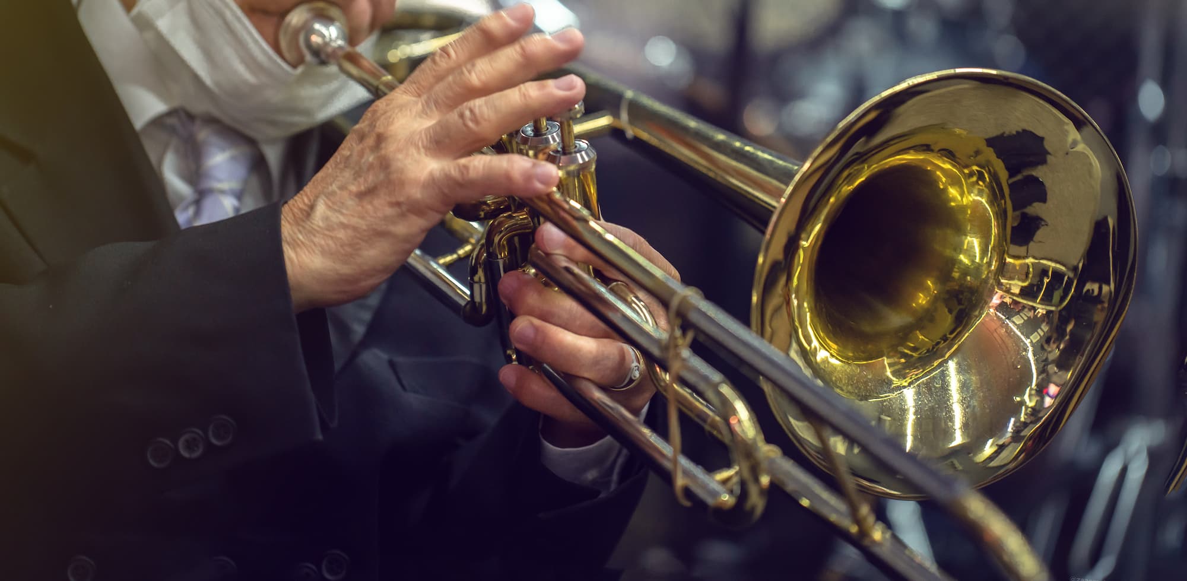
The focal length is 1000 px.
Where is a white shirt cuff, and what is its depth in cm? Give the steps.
Location: (587, 462)
Edge pixels: (545, 466), (627, 457)
Size in pixels = √((627 − 545)² + (466 − 457)²) = 82 px
True size ≈ 5.0 cm
Distance = focal length × true size / size in pixels = 1000 × 5.0 / 82 = 61.0 cm
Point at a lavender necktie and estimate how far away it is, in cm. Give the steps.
Location: (213, 168)
Edge pixels: (212, 120), (213, 221)
Size in pixels = √((213 − 212)² + (221 − 120)²) = 101 px
True size ≈ 6.7 cm
Distance = focal length × true size / size in pixels = 1000 × 6.7 / 101 = 66.3 cm
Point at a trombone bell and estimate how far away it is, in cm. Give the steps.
Location: (951, 272)
Edge pixels: (862, 485), (1032, 79)
Size in pixels = √((1032 − 862)² + (485 − 79)²) = 440 px
True size ≈ 22.3 cm
Distance = focal length × true size / size in pixels = 1000 × 22.3 / 440 = 50.7 cm
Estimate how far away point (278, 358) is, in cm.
46.4
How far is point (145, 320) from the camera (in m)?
0.46
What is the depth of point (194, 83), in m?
0.66
